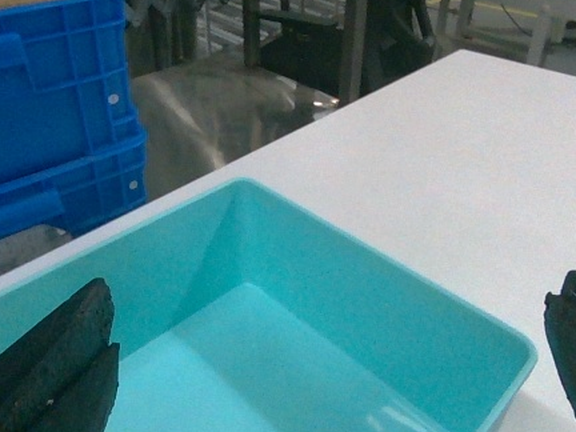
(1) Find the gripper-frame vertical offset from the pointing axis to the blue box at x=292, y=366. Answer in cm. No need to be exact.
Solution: Down 25 centimeters.
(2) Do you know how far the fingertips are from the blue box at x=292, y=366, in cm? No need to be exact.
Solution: 31 centimeters.
